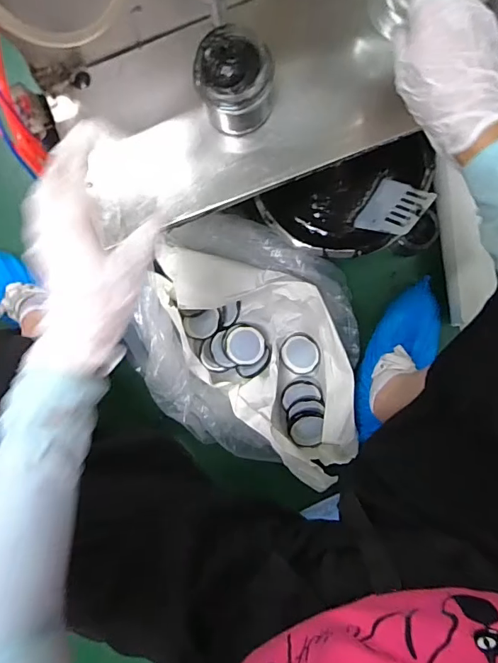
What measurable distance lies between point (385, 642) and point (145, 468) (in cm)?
48.9

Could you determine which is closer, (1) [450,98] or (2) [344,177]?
(1) [450,98]

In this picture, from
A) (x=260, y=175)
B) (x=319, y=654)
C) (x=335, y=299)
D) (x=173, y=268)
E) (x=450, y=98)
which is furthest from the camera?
(x=335, y=299)

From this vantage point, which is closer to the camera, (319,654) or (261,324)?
(319,654)

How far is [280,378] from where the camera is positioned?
2.456 feet

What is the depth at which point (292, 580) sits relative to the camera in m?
0.390

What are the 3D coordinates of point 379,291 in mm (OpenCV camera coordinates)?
(218, -67, 763)

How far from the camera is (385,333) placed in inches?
27.58

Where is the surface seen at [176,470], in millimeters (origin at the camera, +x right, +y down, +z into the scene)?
(-111, 214, 694)

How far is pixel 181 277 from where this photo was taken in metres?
0.639

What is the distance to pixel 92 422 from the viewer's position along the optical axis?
325 millimetres

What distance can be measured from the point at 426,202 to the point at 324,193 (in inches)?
6.11

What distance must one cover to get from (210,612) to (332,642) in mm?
201

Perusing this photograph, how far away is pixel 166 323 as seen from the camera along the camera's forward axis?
65.3cm

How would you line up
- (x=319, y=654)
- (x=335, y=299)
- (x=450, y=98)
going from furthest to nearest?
1. (x=335, y=299)
2. (x=450, y=98)
3. (x=319, y=654)

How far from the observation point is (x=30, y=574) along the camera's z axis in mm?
283

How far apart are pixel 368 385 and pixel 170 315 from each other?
30.9cm

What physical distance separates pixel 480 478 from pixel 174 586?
308mm

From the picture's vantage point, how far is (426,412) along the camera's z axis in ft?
1.542

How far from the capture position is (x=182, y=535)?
462 millimetres

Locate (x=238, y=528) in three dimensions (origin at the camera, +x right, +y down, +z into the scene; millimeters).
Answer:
(-12, 220, 500)

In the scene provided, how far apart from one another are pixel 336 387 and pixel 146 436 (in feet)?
0.978
